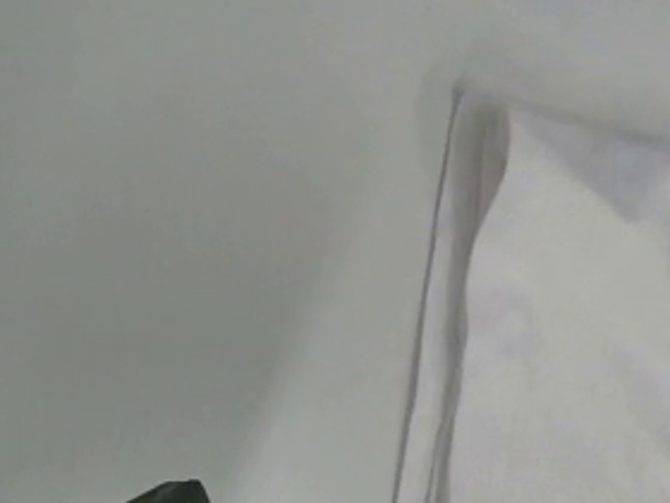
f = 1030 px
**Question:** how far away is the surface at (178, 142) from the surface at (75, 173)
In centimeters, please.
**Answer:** 2.6 cm.

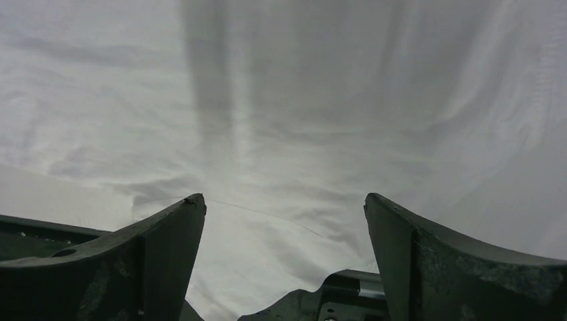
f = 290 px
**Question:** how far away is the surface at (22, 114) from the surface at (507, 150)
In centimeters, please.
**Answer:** 32.7 cm.

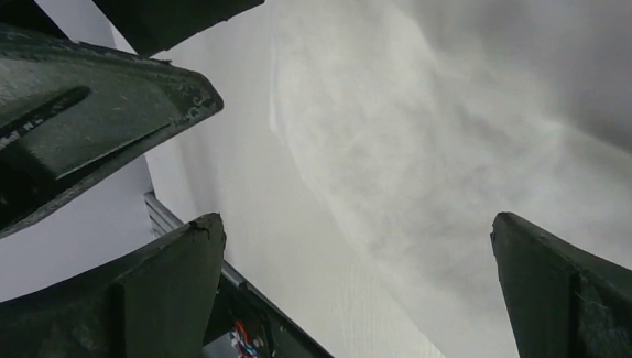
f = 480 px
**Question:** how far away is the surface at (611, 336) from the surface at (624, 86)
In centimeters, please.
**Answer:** 12.9 cm.

